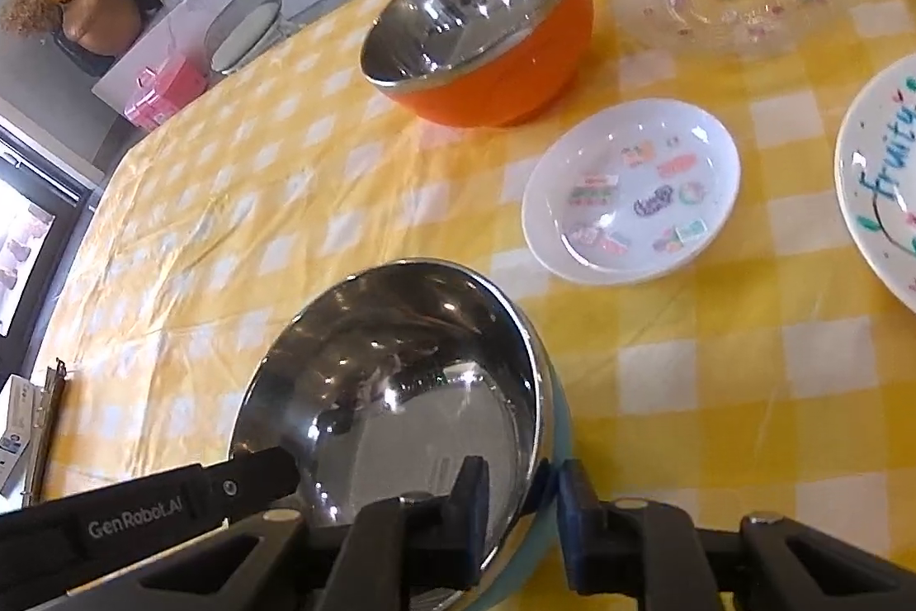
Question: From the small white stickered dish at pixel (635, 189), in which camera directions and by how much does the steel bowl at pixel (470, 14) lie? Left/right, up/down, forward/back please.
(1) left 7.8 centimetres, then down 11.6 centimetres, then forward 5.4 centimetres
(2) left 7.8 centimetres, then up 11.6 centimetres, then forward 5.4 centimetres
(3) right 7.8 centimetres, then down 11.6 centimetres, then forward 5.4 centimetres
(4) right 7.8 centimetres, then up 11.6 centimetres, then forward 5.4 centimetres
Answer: 2

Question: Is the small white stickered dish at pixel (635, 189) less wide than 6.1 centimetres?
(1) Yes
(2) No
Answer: 2

